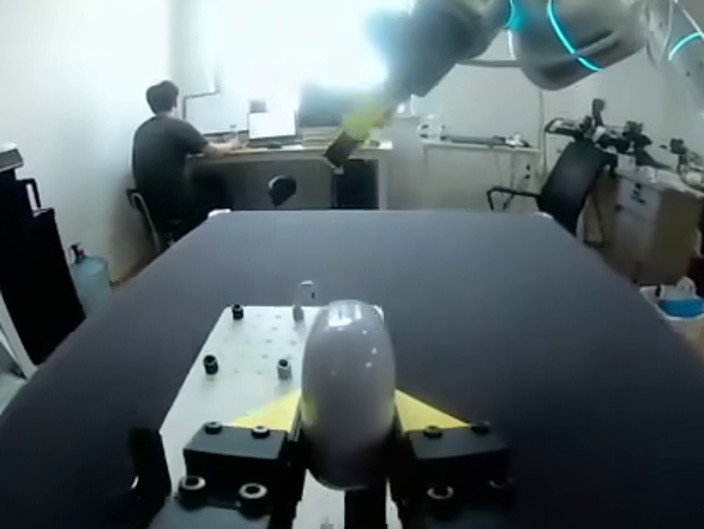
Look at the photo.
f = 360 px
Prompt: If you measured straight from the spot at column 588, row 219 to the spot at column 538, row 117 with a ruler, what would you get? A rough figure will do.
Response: 109 cm.

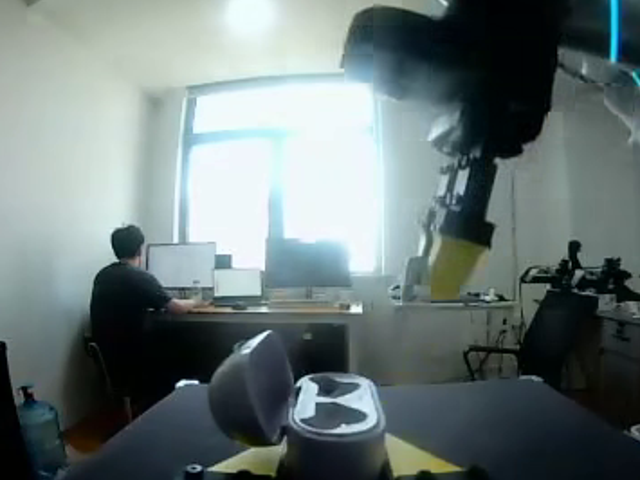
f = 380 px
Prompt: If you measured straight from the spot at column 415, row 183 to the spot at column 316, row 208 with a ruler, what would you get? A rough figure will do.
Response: 77 cm.

